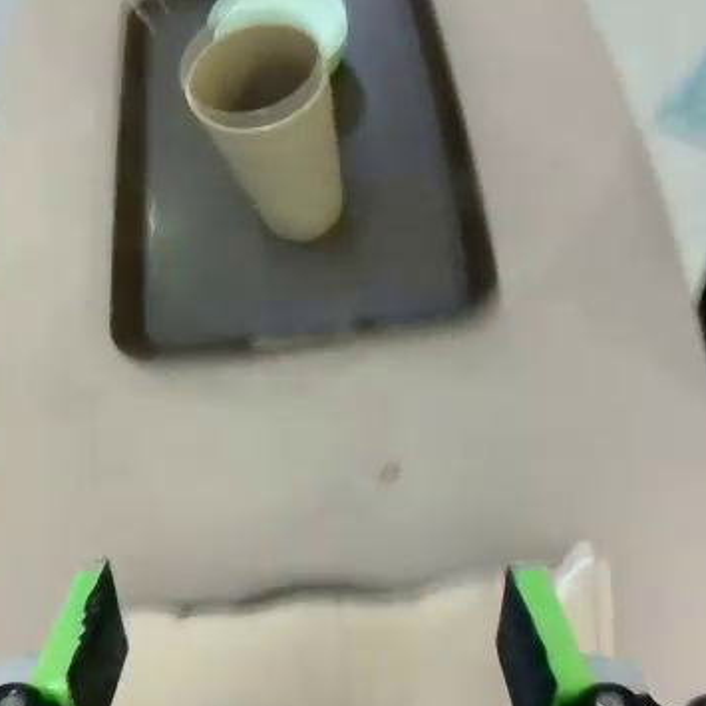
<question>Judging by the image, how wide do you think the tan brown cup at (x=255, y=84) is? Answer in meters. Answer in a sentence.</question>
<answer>A gripper closing on the tan brown cup at (x=255, y=84) needs an opening of about 0.07 m.</answer>
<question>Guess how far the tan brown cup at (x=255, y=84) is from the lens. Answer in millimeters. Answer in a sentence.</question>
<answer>The depth of the tan brown cup at (x=255, y=84) is 463 mm.</answer>
